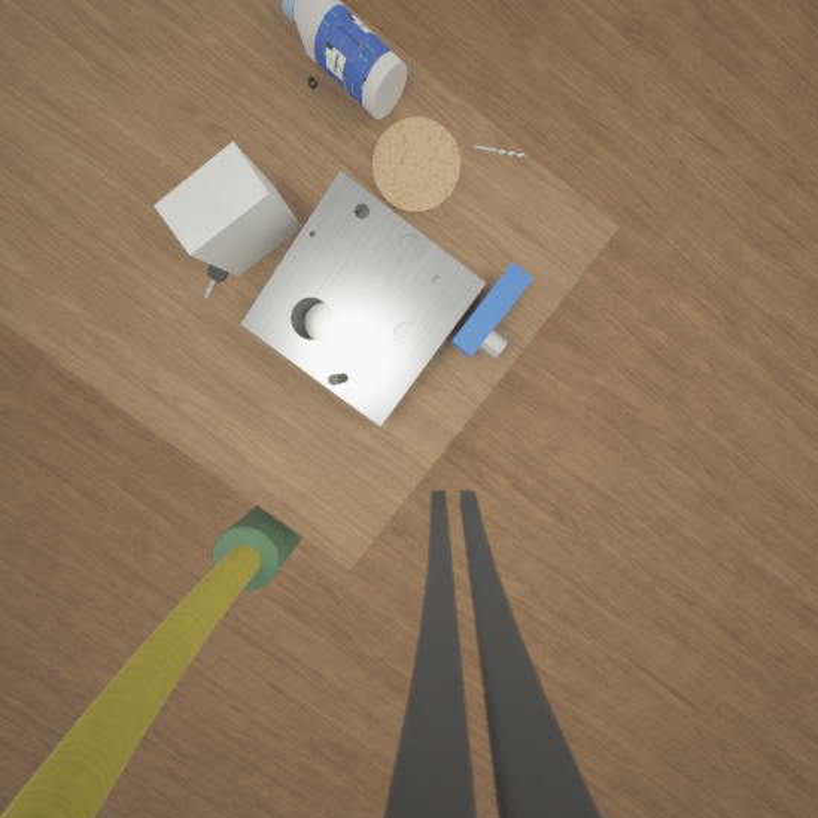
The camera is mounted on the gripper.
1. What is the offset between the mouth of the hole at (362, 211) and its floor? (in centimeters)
1.8
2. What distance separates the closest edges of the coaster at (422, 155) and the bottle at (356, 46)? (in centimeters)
1.2
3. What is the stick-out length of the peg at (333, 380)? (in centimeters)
4.6
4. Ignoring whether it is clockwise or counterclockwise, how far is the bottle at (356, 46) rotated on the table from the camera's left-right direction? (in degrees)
41
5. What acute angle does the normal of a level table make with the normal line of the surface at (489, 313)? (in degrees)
0
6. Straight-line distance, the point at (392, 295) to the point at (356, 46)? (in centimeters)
24.3
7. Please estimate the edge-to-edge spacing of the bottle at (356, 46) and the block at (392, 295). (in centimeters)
7.4
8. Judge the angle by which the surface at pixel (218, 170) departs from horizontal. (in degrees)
0
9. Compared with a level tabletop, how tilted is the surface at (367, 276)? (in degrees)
0
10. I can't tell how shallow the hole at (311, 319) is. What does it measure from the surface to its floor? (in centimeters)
4.9
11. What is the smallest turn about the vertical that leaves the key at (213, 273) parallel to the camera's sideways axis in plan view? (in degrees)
79
